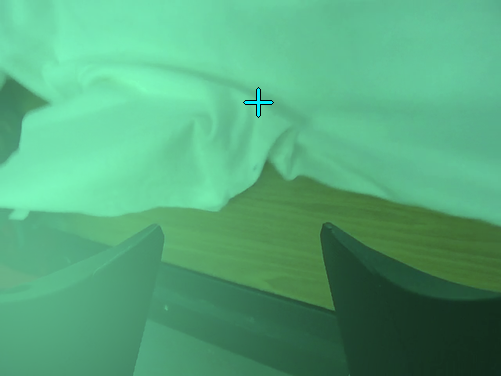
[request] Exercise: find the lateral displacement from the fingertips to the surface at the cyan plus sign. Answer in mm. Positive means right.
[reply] 11
